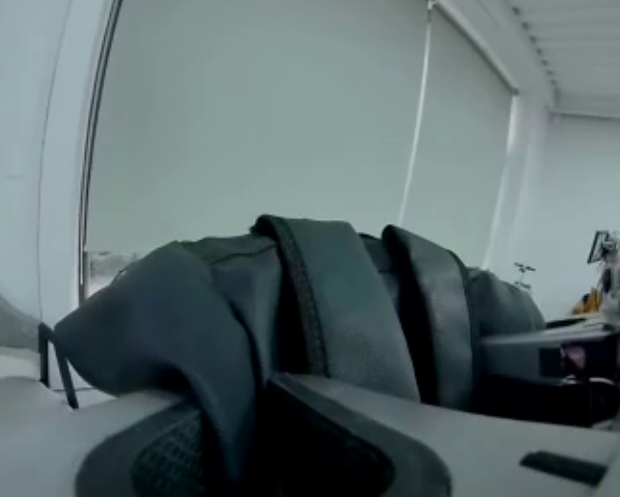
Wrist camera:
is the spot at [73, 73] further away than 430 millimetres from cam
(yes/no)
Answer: Yes.
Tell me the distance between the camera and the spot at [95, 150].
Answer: 791 millimetres.
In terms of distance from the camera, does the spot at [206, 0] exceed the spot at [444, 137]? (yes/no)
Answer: No.
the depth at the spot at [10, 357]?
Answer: 597 millimetres.
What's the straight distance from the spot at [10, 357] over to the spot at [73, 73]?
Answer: 916 millimetres.
